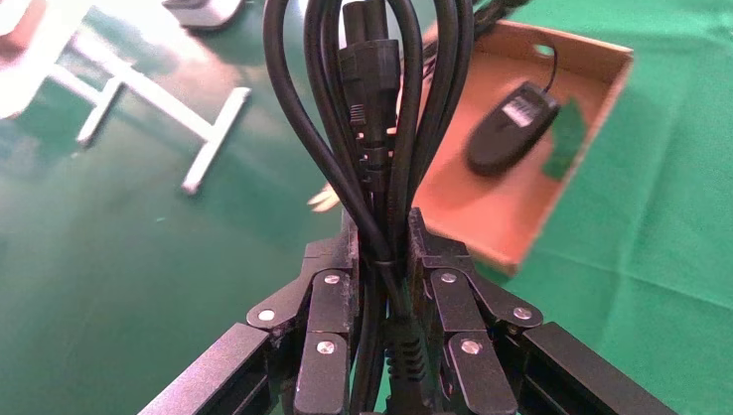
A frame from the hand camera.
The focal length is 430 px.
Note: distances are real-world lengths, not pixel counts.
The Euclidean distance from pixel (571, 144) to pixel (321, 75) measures 37.9 centimetres.
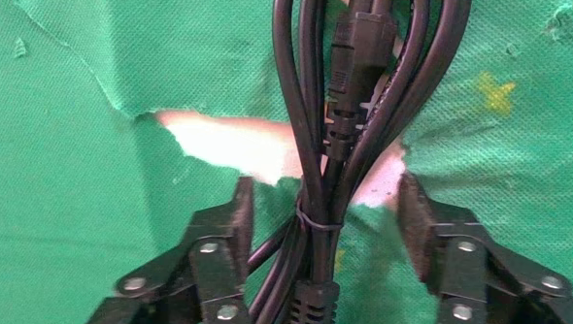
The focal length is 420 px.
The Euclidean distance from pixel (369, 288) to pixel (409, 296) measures 1.8 centimetres.
